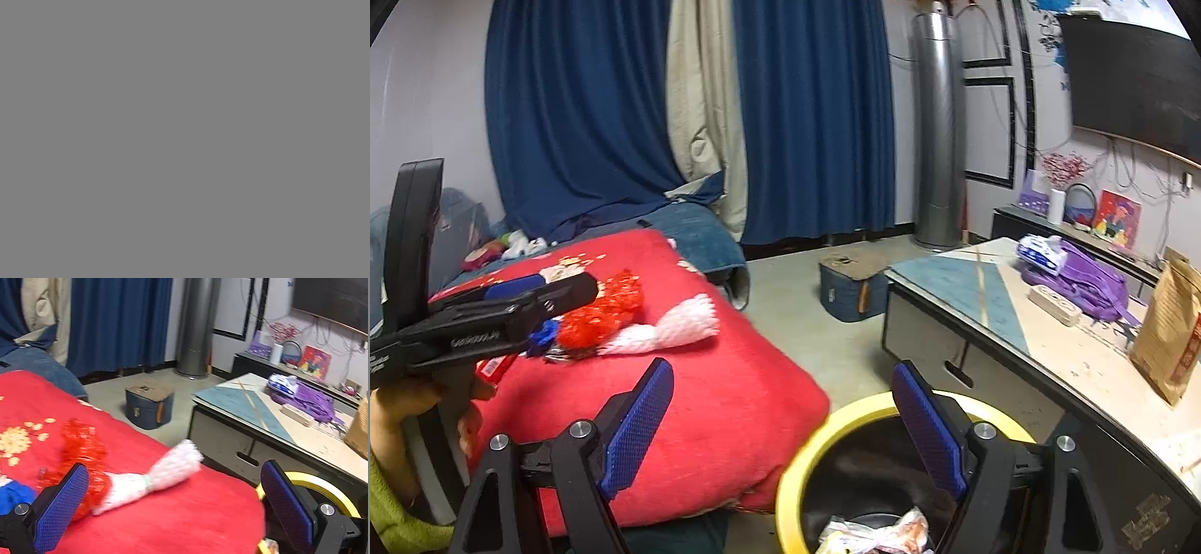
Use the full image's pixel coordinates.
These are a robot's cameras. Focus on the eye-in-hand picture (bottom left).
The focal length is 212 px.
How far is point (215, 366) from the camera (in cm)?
259.7
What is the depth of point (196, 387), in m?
2.209
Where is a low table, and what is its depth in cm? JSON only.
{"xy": [285, 429], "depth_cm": 73.3}
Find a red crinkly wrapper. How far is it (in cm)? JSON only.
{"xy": [83, 443], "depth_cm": 23.0}
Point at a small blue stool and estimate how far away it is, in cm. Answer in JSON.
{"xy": [150, 405], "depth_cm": 131.5}
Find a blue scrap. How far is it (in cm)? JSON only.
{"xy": [4, 498], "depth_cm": 14.6}
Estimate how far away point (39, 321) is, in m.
1.206
